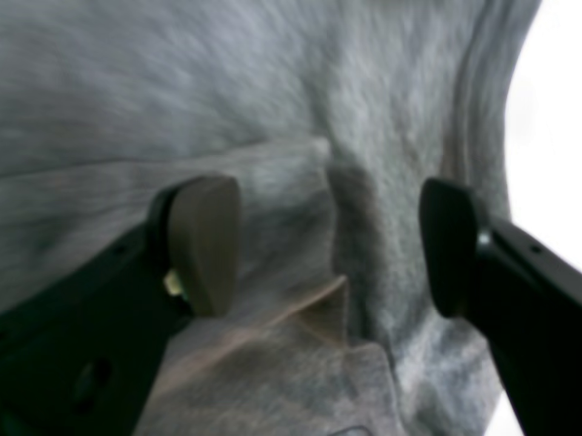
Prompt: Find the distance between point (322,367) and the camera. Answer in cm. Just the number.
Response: 15.3

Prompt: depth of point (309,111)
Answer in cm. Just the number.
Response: 14.7

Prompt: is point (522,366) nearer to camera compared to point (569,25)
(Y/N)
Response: Y

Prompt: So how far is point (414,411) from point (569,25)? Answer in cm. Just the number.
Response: 18.5

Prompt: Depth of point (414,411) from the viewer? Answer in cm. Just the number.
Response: 14.1

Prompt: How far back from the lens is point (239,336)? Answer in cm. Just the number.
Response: 14.5

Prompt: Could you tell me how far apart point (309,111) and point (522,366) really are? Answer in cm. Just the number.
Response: 12.1

